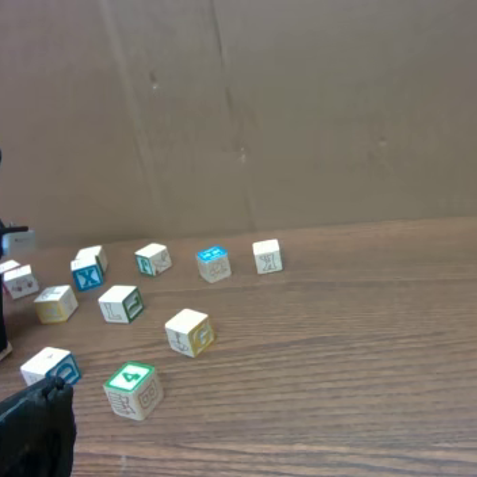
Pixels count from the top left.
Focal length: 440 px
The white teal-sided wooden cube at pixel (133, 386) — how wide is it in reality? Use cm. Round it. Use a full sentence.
To fit around the white teal-sided wooden cube at pixel (133, 386), the fingers should spread 5 cm.

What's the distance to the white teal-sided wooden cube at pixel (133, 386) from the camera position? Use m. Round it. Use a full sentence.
Looking through the camera, the white teal-sided wooden cube at pixel (133, 386) is about 0.33 m away.

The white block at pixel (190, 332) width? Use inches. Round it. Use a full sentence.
In reality, the white block at pixel (190, 332) is 2 in wide.

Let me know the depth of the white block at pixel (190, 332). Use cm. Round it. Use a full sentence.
The white block at pixel (190, 332) sits 39 cm from the camera.

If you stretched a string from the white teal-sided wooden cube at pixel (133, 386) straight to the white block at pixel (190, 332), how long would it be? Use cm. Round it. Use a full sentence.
Measured in 3D, the distance from the white teal-sided wooden cube at pixel (133, 386) to the white block at pixel (190, 332) is 7 cm.

